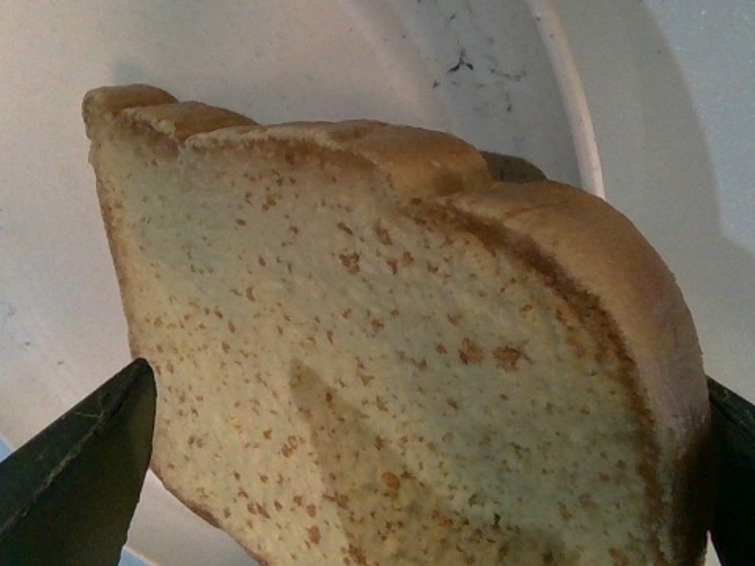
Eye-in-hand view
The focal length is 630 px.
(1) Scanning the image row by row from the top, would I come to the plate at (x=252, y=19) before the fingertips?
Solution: yes
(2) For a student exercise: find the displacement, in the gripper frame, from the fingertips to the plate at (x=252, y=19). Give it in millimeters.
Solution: 33 millimeters left / 43 millimeters up / 75 millimeters forward
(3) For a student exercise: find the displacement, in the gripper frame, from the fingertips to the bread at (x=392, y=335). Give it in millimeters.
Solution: 3 millimeters left / 6 millimeters up / 6 millimeters forward
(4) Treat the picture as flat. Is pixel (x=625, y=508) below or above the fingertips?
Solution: below
